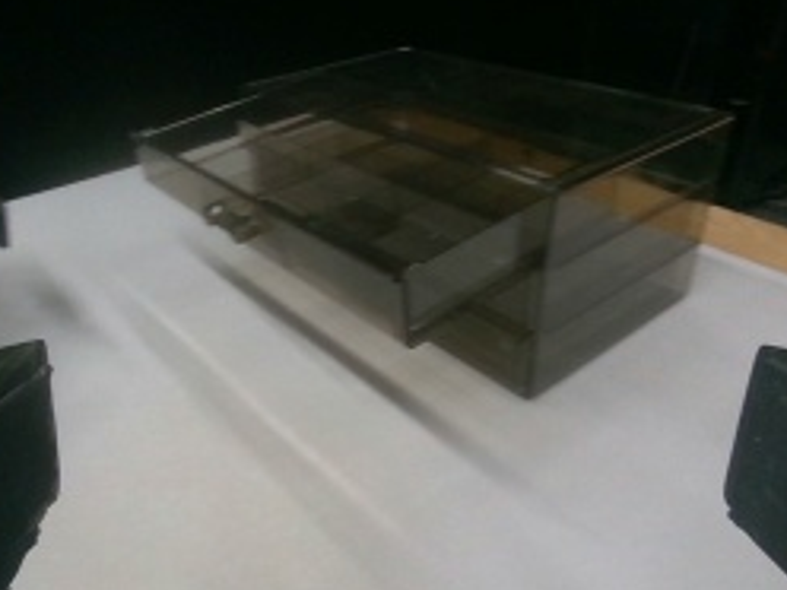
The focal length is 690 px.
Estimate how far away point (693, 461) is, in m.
0.282
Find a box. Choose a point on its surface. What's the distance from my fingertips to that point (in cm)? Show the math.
Where the fingertips would meet: at (374, 369), depth ≈ 11.2 cm
Box: at (410, 195), depth ≈ 31.8 cm
Ahead = object depth - fingertip depth = 31.8 - 11.2 = 20.6 cm
Right of the fingertips ≈ 3.3 cm
Down from the fingertips ≈ -6.8 cm
Straight-line distance = sqrt(ahead^2 + right^2 + down^2) = sqrt(20.6^2 + 3.3^2 + (-6.8)^2) = 21.9 cm
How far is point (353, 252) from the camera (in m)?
0.253
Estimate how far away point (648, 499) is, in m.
0.268
